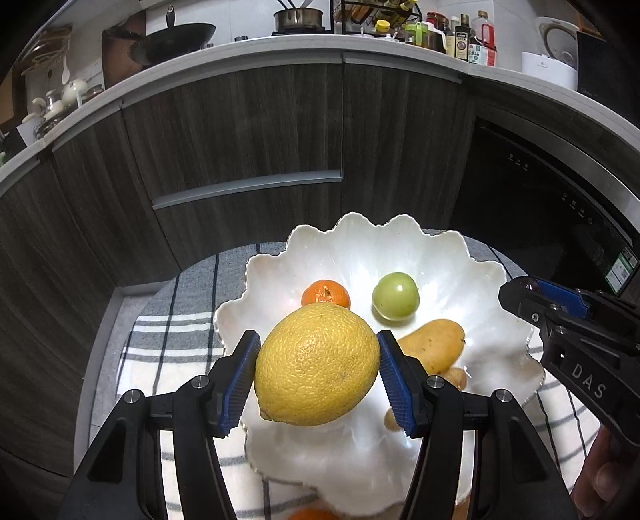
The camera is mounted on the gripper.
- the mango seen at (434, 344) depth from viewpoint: 18.6 centimeters
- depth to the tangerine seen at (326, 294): 22.6 centimeters
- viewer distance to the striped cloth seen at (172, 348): 23.2 centimeters
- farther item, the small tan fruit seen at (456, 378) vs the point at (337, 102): the point at (337, 102)
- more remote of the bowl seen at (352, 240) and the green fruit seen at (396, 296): the bowl
